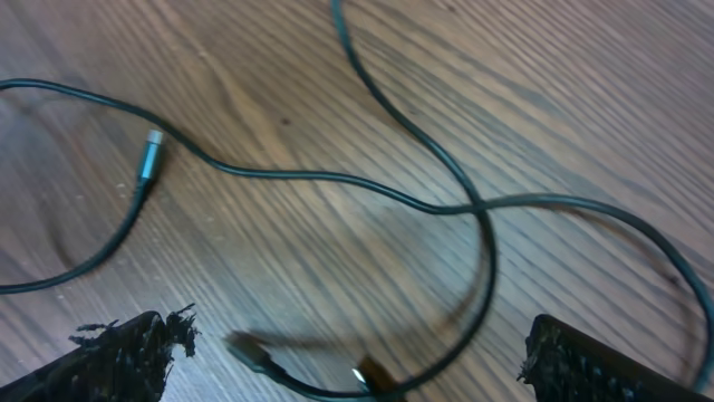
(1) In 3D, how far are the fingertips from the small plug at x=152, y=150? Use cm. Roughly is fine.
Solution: around 17 cm
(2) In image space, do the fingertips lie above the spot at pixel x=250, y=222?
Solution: no
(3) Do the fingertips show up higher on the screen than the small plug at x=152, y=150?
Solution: no
